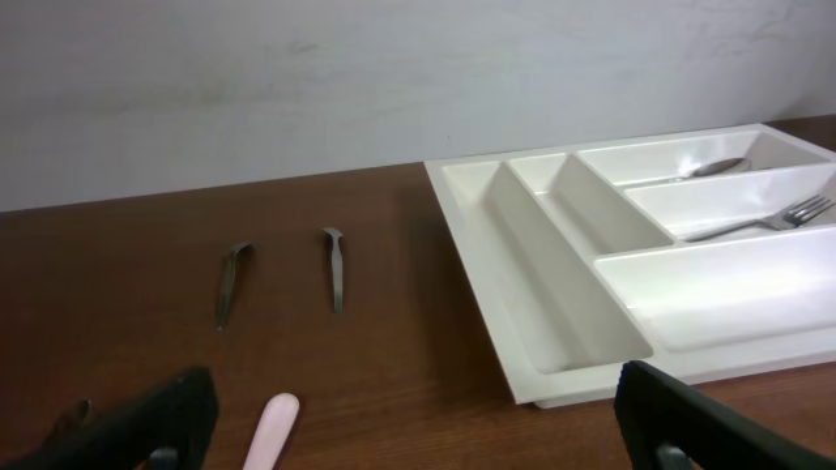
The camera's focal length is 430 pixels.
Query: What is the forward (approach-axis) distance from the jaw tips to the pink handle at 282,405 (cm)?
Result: 13.0 centimetres
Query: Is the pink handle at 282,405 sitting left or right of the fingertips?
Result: left
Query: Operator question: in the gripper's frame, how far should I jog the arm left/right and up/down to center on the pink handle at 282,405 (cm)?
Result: 9.0 centimetres left; 15.0 centimetres down
